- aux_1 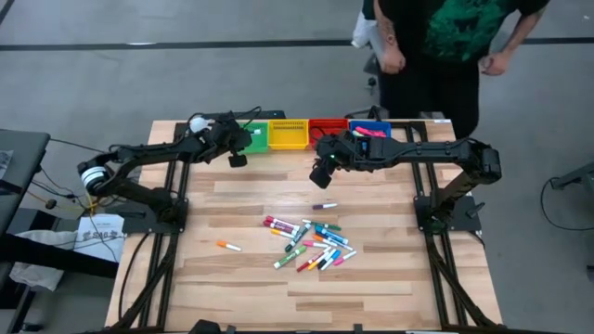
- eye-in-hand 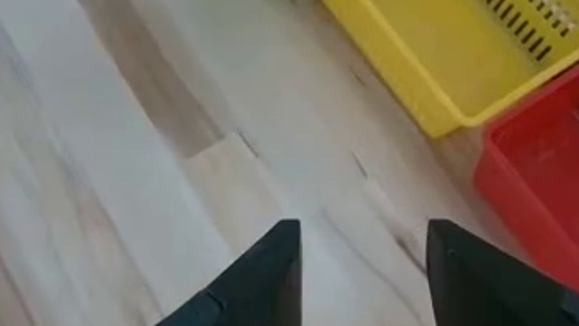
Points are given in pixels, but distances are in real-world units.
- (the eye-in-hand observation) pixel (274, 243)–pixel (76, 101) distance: 26 cm
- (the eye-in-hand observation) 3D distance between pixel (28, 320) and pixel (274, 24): 21 cm
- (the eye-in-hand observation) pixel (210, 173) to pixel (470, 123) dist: 14 cm
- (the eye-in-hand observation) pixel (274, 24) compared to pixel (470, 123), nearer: pixel (470, 123)
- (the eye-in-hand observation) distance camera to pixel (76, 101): 32 cm
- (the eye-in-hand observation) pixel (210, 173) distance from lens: 31 cm
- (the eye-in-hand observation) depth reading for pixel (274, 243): 9 cm
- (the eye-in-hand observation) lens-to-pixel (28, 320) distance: 27 cm
